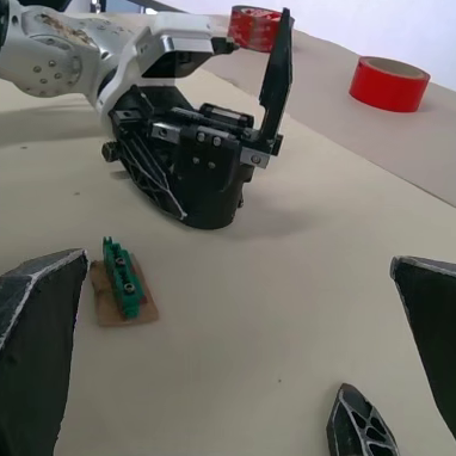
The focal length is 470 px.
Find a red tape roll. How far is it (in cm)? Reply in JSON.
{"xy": [389, 85], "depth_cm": 59.4}
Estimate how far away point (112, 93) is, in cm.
32.5
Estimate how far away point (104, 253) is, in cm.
25.9
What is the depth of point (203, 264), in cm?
27.6
